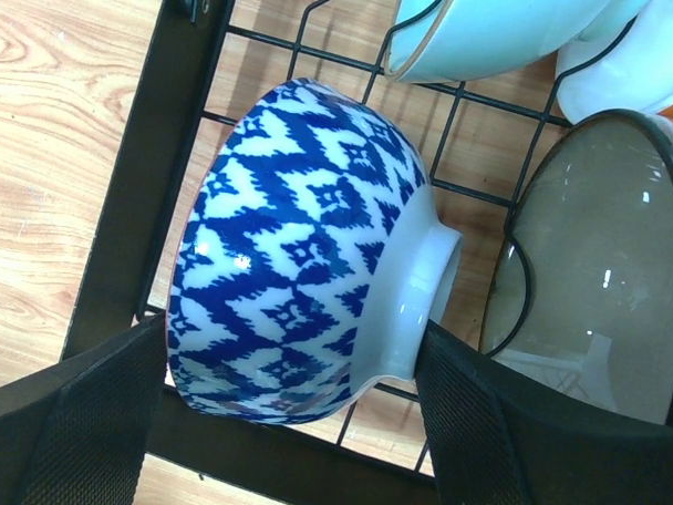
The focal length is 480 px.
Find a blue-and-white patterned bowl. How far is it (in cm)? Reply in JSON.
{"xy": [318, 259], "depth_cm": 10.8}
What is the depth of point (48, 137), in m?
0.239
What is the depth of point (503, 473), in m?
0.080
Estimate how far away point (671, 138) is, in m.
0.102
